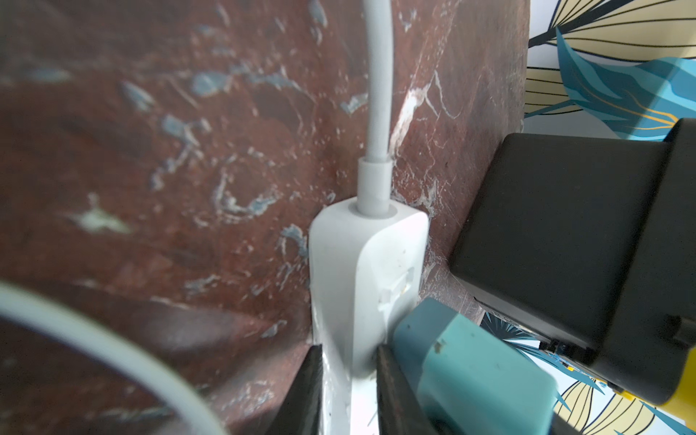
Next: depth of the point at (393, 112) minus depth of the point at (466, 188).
About -102 mm.
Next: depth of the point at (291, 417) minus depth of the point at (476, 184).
About -159 mm.
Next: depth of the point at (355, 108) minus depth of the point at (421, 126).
About -37 mm.
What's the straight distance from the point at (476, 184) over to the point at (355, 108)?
About 176 mm.
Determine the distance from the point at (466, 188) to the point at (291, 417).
About 196 mm.
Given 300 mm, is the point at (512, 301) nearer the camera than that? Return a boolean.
True
